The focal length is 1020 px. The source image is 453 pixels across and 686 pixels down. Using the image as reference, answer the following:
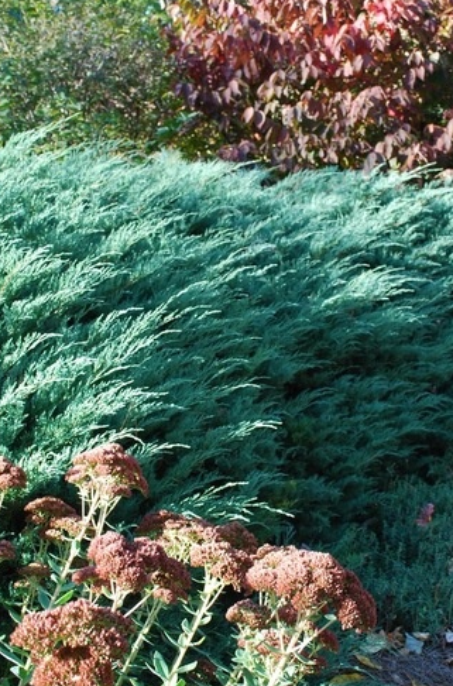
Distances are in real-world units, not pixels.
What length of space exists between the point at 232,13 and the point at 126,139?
1494 mm

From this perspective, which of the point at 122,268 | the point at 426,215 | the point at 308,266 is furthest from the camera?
the point at 426,215

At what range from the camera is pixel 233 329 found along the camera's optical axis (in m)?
4.20

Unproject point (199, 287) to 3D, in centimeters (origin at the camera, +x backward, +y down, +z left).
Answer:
(-414, -23, 11)

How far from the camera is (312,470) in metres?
4.46

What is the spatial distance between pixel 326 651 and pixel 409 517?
4.68 feet

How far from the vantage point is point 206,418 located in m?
3.63

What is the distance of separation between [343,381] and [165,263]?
3.45ft

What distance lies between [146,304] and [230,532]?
5.86 feet

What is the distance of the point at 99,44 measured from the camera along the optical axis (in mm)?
8453

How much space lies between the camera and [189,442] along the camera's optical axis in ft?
11.7

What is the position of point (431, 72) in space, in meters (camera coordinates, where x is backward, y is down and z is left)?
(-7.96, -2.13, -1.61)

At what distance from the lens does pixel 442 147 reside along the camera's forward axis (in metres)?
7.75

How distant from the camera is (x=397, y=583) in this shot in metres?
3.92

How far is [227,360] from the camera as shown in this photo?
393 centimetres

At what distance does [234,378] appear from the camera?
416cm

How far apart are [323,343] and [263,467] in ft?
3.31

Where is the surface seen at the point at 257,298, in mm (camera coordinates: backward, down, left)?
(-4600, -202, -141)

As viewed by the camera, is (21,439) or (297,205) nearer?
(21,439)

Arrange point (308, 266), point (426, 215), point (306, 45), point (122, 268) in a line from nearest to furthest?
point (122, 268) → point (308, 266) → point (426, 215) → point (306, 45)

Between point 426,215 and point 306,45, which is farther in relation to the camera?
point 306,45

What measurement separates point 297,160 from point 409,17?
54.9 inches

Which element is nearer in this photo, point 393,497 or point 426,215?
point 393,497
